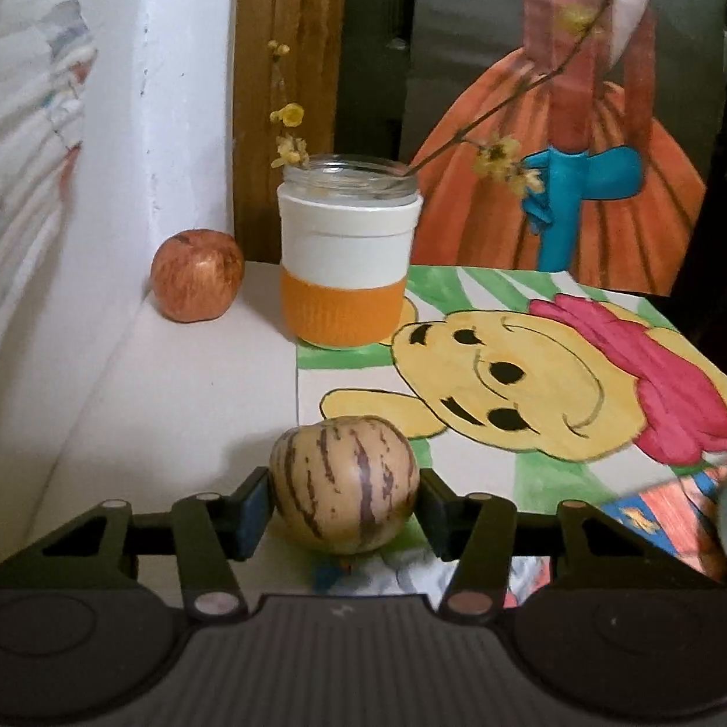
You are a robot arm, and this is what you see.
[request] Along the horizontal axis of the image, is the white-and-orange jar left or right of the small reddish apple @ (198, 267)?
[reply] right
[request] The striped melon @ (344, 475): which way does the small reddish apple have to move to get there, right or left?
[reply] right
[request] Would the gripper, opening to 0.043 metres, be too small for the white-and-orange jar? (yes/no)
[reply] yes
